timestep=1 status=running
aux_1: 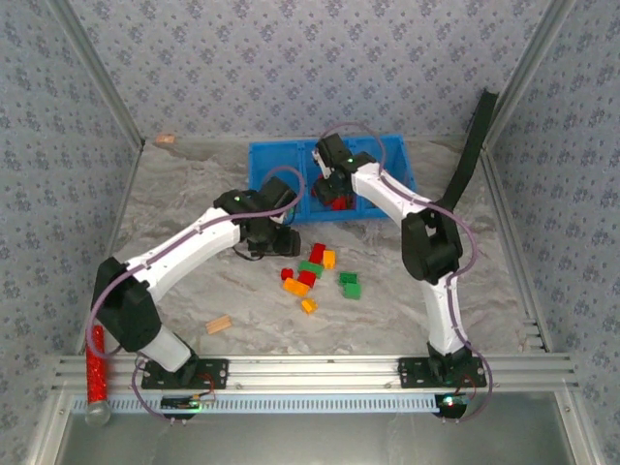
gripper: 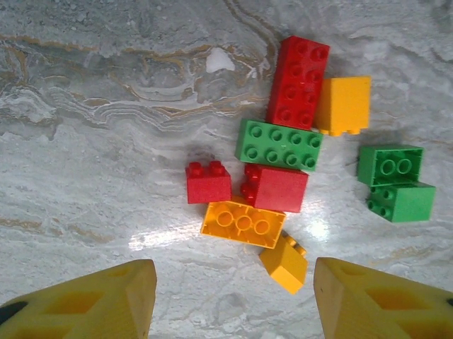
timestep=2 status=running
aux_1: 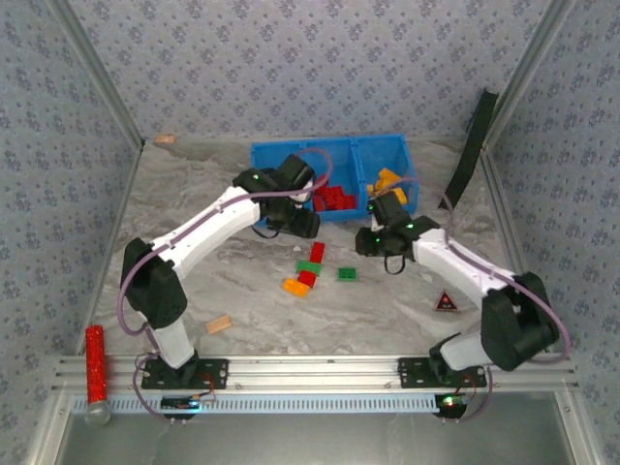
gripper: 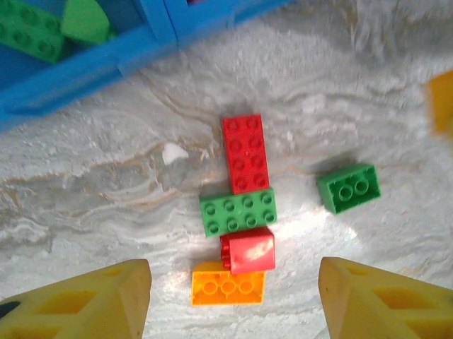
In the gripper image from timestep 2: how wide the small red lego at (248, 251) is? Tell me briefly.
Around 4.6 centimetres across.
